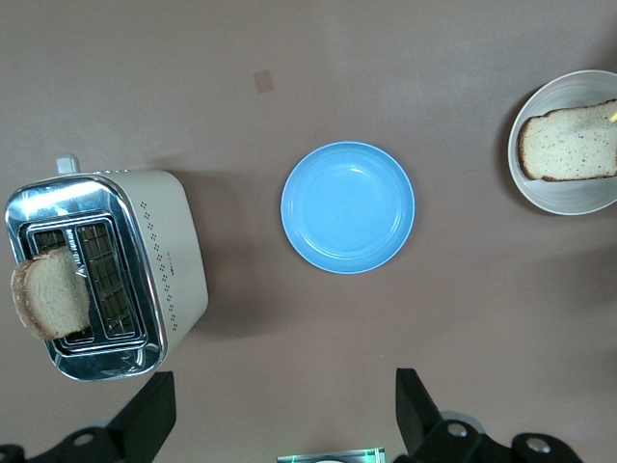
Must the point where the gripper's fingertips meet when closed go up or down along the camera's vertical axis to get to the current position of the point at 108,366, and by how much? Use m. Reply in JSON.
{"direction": "down", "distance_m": 0.097}

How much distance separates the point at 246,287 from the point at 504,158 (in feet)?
1.472

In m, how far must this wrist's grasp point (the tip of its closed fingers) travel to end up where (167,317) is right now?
0.340

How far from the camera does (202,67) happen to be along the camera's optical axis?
550 mm

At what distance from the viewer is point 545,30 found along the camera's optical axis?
0.518 meters

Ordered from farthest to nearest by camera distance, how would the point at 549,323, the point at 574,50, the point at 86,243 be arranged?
1. the point at 549,323
2. the point at 574,50
3. the point at 86,243

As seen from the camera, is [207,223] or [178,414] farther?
[178,414]

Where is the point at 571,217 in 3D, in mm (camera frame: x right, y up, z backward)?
(398, 28, -567)

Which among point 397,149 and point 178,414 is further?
point 178,414

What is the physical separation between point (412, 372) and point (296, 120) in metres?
0.477

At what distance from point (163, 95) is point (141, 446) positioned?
1.800 ft

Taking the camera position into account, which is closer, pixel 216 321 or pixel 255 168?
pixel 255 168

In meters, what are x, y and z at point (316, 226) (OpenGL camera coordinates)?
(0.008, 0.015, -0.581)

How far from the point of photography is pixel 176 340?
1.600ft

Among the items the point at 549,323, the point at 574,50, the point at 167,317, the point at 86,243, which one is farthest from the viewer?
the point at 549,323

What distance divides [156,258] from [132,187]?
0.088 metres

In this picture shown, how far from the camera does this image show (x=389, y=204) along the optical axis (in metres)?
0.568

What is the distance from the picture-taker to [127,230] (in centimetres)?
41.8

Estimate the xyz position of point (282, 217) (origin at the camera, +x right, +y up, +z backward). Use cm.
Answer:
(-4.3, 2.7, -56.7)

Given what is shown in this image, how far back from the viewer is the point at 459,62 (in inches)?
20.94

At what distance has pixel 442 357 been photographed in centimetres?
62.5

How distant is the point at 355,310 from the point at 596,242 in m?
0.388

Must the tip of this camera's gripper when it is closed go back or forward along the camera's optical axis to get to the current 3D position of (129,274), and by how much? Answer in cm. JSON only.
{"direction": "forward", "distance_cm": 26.7}

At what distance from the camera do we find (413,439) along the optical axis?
0.402 ft

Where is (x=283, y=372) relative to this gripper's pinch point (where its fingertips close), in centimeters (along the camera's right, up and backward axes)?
(-3.8, -17.5, -48.1)

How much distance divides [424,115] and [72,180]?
1.533 ft

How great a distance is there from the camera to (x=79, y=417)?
2.247ft
